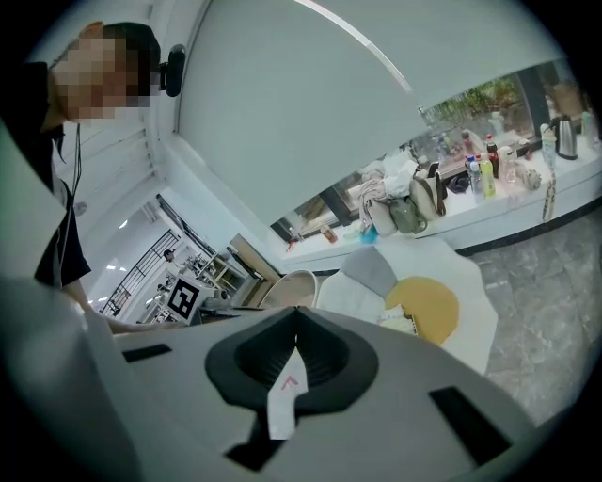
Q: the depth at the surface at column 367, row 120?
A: Around 0.59 m
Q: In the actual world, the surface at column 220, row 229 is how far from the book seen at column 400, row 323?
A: Around 2.41 m
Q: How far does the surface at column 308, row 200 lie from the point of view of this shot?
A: Around 1.19 m
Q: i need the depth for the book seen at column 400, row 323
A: Around 0.50 m
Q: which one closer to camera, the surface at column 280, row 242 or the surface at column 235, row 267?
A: The surface at column 280, row 242
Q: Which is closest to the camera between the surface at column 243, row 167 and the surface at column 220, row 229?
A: The surface at column 243, row 167
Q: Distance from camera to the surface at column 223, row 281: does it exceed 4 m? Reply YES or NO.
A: NO
